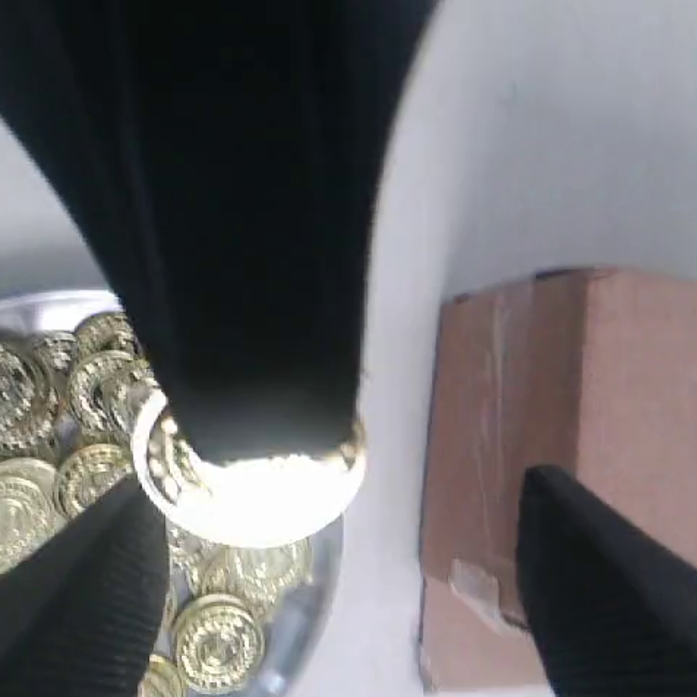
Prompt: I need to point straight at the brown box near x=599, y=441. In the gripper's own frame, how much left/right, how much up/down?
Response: Right: 86 mm; down: 47 mm.

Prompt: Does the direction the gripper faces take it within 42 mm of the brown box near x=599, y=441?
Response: No.

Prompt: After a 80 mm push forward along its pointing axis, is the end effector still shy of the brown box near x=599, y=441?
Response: Yes.

